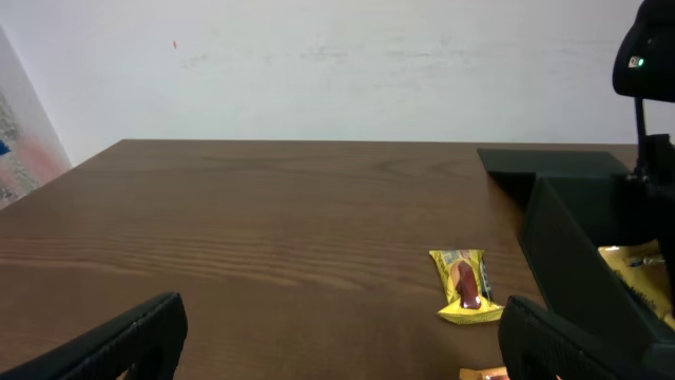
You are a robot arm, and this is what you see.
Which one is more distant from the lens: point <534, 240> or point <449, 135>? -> Point <449, 135>
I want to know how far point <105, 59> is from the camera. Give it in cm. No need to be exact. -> About 66 cm
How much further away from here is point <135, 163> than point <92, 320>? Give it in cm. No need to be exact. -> About 29 cm
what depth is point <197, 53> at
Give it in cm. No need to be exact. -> About 63 cm
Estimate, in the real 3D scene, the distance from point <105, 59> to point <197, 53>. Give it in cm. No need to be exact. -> About 19 cm
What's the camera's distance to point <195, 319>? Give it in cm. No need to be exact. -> About 30 cm
